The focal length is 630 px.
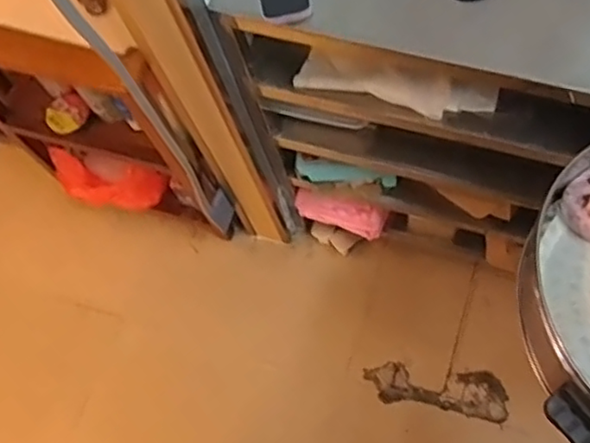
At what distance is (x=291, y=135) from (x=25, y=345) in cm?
104.7

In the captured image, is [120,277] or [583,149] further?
[120,277]

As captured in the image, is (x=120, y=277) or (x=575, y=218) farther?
(x=120, y=277)

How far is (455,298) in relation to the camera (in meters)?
1.556

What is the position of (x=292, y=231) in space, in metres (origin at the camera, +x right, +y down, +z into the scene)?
(-0.002, 0.029, 1.707)

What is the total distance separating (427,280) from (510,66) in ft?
2.185

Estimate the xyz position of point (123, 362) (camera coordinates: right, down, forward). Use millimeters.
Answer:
(-459, 385, 1758)

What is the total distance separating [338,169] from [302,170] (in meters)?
0.083

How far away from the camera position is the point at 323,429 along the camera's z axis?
152.9 cm

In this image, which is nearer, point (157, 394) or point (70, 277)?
point (157, 394)

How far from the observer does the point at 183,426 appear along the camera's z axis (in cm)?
162.2

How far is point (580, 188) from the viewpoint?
901 millimetres

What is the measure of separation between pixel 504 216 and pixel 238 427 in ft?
2.772

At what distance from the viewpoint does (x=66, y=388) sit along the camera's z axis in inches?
69.44

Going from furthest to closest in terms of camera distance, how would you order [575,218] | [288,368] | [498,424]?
1. [288,368]
2. [498,424]
3. [575,218]

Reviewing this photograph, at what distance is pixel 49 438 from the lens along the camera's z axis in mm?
1691

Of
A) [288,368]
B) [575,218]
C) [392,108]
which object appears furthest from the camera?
[288,368]

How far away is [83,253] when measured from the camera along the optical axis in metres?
1.893

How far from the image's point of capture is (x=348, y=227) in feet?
5.127

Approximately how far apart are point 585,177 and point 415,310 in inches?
28.86

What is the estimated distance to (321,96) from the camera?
1.124 metres

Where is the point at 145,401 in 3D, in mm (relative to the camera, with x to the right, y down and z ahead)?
(-386, 475, 1680)

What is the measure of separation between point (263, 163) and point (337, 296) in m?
0.430
